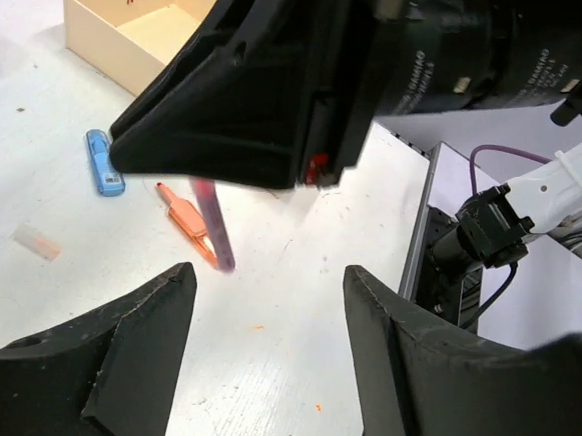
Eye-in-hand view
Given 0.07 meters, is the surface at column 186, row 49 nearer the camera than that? Nope
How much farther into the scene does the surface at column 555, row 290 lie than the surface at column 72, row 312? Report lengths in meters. by 0.337 meters
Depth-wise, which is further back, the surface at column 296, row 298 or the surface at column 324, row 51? It's the surface at column 296, row 298.
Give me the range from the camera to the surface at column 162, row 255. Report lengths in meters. Depth: 0.395 meters.
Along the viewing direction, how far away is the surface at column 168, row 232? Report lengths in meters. The camera is 0.411 meters from the surface at column 168, row 232.
